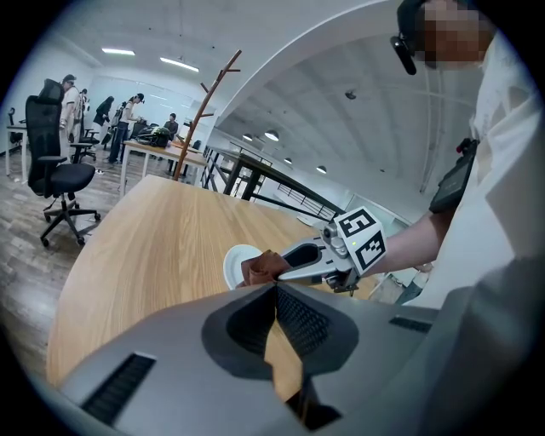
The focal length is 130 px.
**How much distance separates the camera from the spot at (337, 122)?
1) 2982mm
2) 1511mm
3) 5888mm
4) 11624mm**
1

**Where along the depth axis is the plate located at (237, 261), counting from the camera?
1) 509mm
2) 291mm**
2

**how much farther is the spot at (374, 145) compared to the cloth located at (262, 267)
1) 1618mm
2) 2707mm**
2

**What's the as-the-crow-flies distance from the plate located at (237, 261) to the cloth located at (262, 267)?
1) 124mm
2) 232mm
3) 433mm**
1

**Estimate how far from the lens the spot at (298, 292) is.
1) 246mm
2) 147mm
3) 53mm
4) 88mm**
4

